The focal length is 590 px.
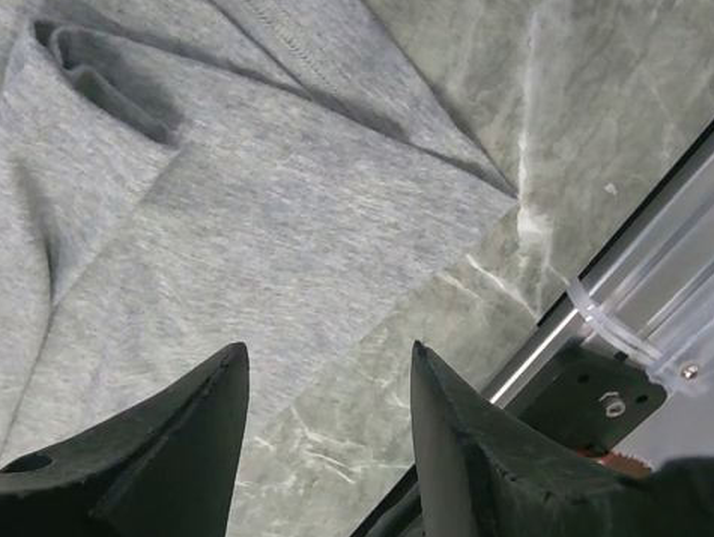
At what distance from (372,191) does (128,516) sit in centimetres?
16.9

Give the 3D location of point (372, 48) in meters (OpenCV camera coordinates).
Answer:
(0.005, -0.072, 0.195)

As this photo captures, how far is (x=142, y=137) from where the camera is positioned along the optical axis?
181 mm

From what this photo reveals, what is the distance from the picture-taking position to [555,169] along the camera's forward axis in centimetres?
22.9

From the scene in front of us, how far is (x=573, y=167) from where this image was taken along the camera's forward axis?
230 millimetres

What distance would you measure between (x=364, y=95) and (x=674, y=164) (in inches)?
5.18

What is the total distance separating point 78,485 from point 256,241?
170mm

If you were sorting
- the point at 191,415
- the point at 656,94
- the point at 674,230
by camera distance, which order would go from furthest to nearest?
the point at 674,230, the point at 656,94, the point at 191,415

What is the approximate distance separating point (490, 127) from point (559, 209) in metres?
0.05

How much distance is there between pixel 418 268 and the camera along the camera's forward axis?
0.25 meters

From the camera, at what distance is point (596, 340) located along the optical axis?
0.28m

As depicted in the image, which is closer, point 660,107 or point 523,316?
point 660,107

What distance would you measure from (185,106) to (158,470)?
144 millimetres

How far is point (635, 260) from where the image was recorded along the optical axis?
0.846ft

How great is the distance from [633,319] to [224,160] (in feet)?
0.66

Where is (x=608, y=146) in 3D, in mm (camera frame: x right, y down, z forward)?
(95, -46, 226)

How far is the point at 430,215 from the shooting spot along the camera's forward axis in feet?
0.76

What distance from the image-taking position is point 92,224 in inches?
7.95

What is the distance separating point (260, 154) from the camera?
211 mm

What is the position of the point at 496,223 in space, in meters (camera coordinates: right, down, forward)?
(0.056, -0.018, 0.240)

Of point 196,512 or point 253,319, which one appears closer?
point 196,512

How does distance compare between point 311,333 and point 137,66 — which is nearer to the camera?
point 137,66

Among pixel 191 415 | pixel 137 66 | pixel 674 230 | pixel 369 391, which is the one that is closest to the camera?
pixel 191 415
